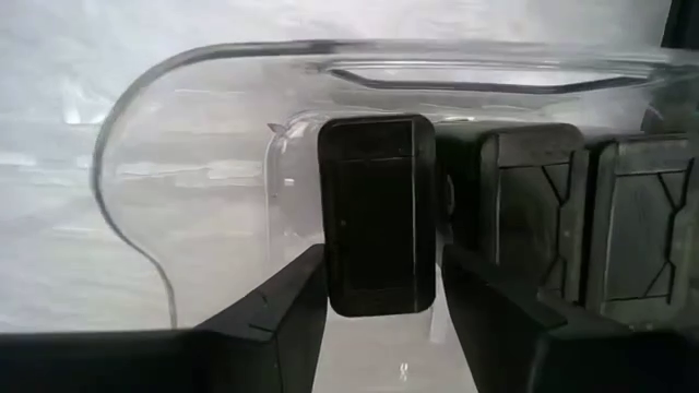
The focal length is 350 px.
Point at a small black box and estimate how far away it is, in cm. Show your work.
Location: (376, 213)
Endpoints: (375, 117), (384, 315)
Span in the image = √((384 − 375)² + (315 − 117)²) = 198 px
True span ≈ 5.6 cm
Depth = focal length × true span ÷ span in the image = 350 × 5.6 ÷ 198 = 9.9 cm
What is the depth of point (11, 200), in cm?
18.0
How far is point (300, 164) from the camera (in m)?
0.177
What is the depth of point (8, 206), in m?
0.181
